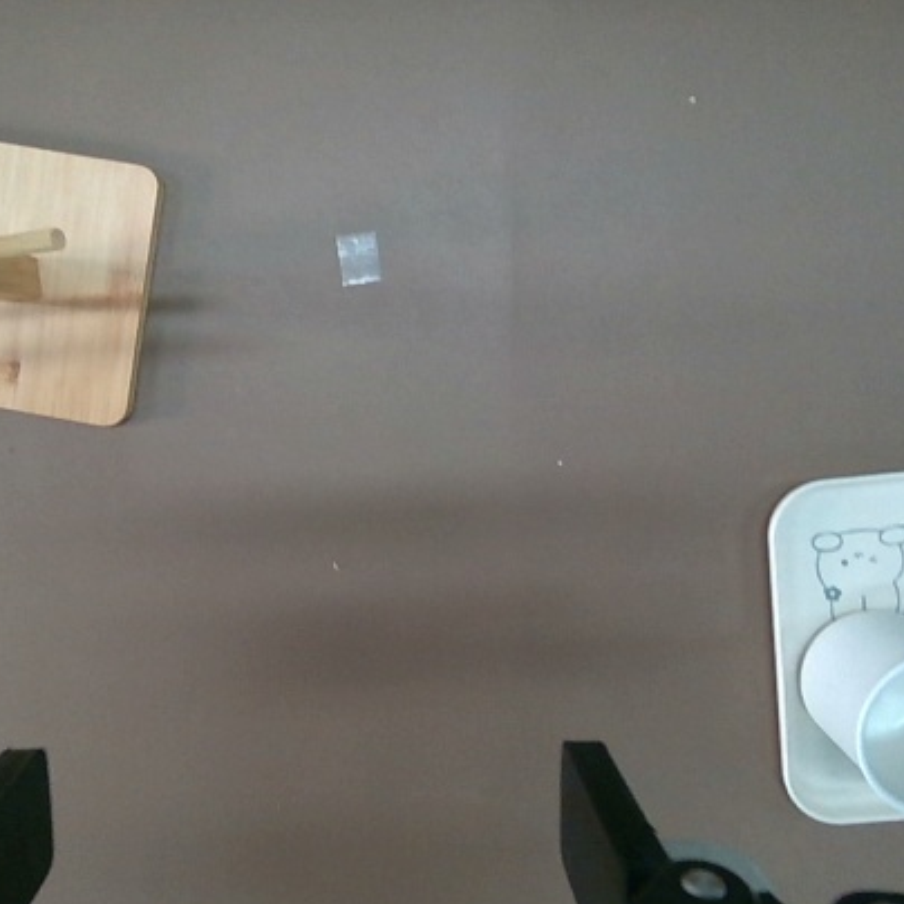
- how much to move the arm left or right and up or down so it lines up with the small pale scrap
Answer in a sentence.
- Move 0.7 centimetres to the right and 13.4 centimetres up to align with the small pale scrap.
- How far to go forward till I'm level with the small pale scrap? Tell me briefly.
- Approx. 37.0 centimetres.
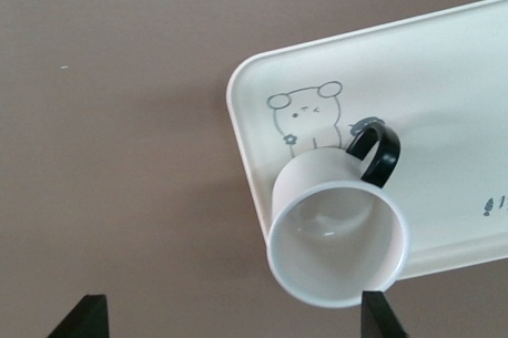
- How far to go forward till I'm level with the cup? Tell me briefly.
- Approx. 20.2 centimetres.
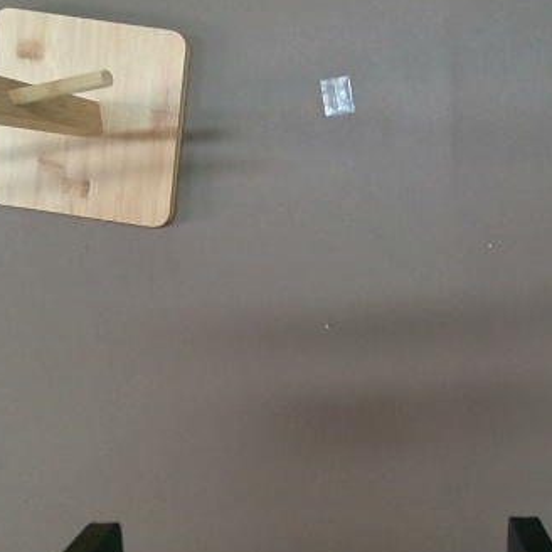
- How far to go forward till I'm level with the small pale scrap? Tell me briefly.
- Approx. 37.8 centimetres.
